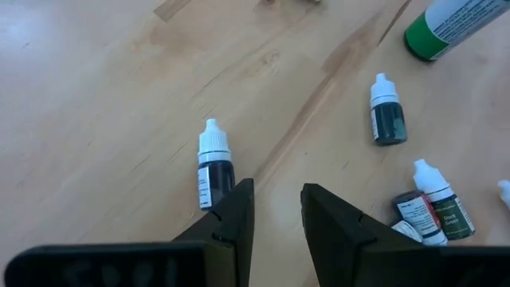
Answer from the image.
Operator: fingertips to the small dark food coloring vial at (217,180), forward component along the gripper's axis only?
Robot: around 1.9 cm
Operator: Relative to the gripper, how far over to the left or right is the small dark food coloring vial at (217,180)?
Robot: 3.0 cm left
